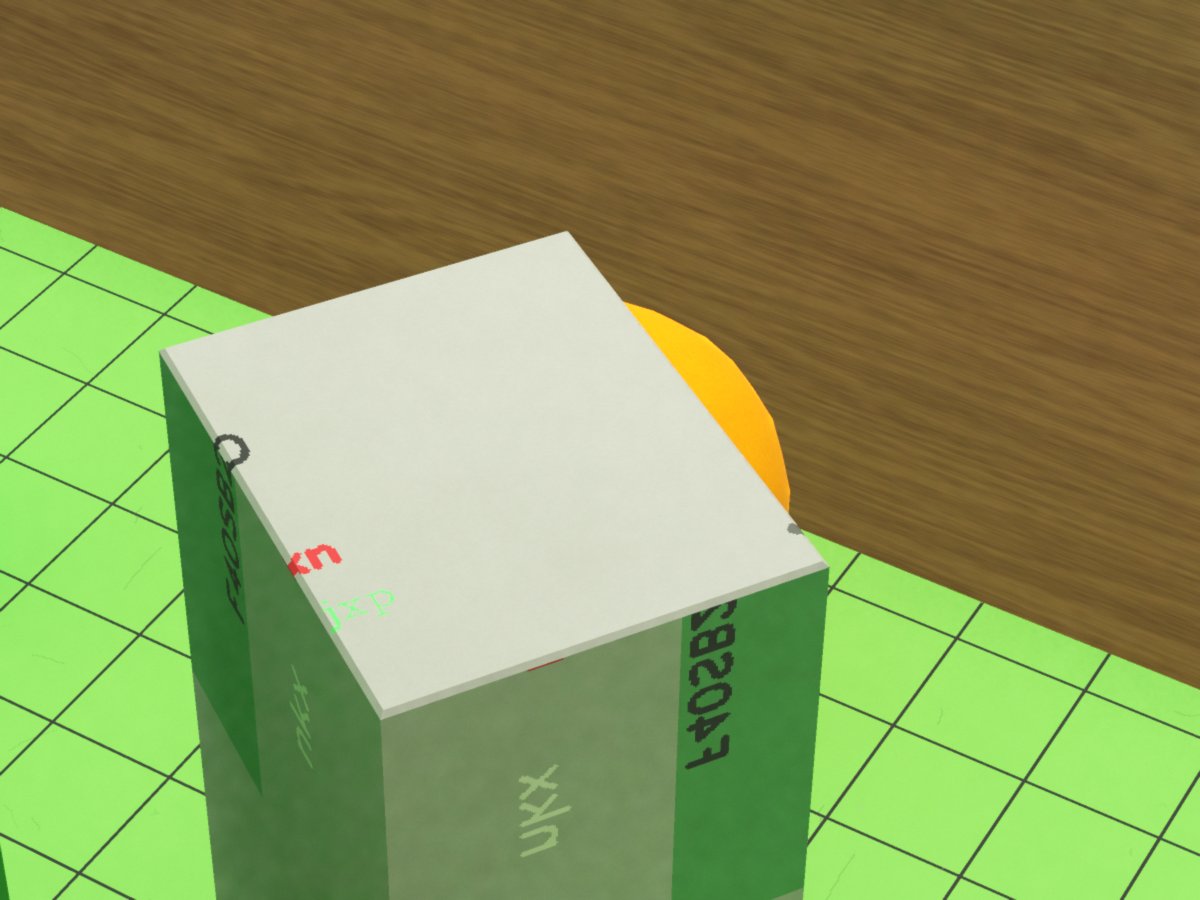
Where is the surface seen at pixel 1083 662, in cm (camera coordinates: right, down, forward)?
(9.4, 4.1, 62.8)

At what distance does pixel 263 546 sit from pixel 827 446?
1.271 ft

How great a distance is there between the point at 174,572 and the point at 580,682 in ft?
0.723

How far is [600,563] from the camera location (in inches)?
17.62

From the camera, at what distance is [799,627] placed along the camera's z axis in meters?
0.454

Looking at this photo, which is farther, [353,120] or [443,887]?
[353,120]

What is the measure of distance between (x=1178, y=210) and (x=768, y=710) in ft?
0.980

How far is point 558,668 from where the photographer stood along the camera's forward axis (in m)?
0.436

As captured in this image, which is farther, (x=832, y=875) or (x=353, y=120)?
(x=353, y=120)

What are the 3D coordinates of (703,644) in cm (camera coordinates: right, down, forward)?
(1.4, 2.7, 44.7)

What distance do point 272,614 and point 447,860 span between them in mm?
45

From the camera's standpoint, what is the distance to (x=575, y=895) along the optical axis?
0.469 metres

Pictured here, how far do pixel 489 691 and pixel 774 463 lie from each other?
17.0 centimetres

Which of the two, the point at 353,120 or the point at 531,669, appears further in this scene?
the point at 353,120

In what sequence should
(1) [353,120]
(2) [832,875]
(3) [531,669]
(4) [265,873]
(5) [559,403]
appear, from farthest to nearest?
(1) [353,120] > (2) [832,875] > (4) [265,873] > (5) [559,403] > (3) [531,669]

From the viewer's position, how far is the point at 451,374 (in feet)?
1.566

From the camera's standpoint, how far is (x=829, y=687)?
0.622 m

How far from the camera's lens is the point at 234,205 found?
0.897 metres

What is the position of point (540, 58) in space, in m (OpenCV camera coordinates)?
(-0.015, -0.097, 0.803)

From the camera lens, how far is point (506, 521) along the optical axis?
454 millimetres

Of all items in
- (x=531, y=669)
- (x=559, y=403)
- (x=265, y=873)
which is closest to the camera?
(x=531, y=669)

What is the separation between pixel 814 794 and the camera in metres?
0.601
